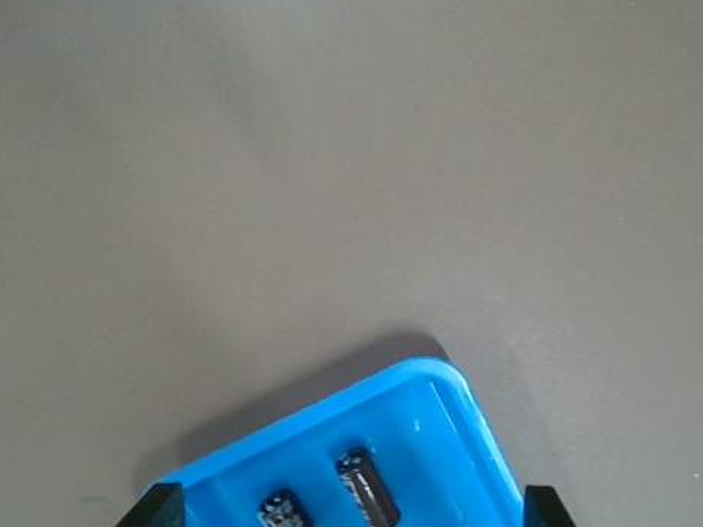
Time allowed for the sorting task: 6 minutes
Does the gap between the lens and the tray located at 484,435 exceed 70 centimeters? no
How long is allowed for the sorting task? 6 minutes
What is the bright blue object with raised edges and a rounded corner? It is a shallow blue tray or bin that looks like plastic.
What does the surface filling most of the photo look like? It is a plain, smooth, grey-beige surface with few marks.
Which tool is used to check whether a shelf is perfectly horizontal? A spirit level
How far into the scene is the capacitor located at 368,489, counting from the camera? 41.9 centimeters
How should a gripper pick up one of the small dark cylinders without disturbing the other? It should close gently across the sides of one cylinder and lift it straight up, keeping clear of its neighbour.
